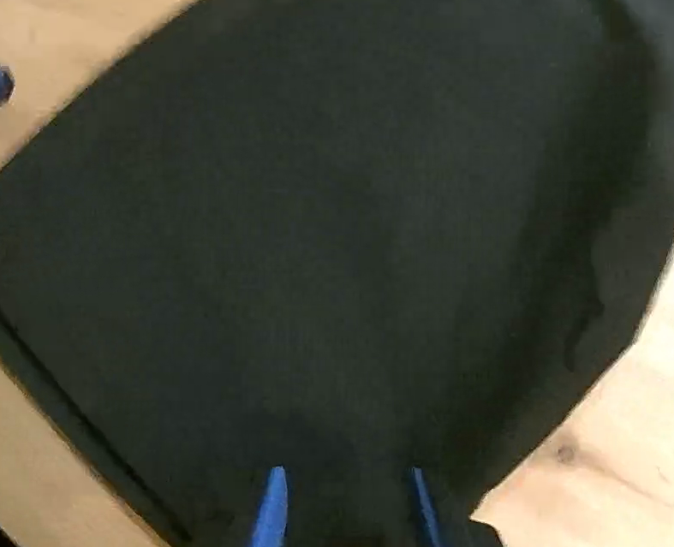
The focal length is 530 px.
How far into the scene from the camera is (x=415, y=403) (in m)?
0.16

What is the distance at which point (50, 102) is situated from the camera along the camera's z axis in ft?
0.67

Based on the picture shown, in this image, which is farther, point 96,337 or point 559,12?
point 559,12

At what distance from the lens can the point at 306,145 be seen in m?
0.19

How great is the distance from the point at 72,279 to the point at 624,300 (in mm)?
202

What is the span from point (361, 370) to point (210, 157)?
0.312 feet

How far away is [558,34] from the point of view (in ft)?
0.69

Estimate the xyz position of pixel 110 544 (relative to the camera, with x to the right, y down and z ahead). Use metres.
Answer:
(-0.076, 0.087, 0.146)

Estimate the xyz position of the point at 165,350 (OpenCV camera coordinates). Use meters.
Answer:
(-0.057, 0.025, 0.167)

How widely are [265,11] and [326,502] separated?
0.652 ft

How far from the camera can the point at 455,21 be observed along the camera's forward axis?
209mm

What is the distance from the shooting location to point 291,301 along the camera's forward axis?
0.17 m

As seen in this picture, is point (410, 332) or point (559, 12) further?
point (559, 12)

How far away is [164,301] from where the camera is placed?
0.17 m

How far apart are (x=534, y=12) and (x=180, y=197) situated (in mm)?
177

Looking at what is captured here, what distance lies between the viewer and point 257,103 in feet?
0.64

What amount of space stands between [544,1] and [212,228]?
18.5 cm

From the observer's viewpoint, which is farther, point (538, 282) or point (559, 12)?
point (559, 12)

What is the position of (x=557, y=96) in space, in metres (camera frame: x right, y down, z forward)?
(0.091, -0.076, 0.199)

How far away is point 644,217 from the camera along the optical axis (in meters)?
0.18

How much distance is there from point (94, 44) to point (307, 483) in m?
0.21
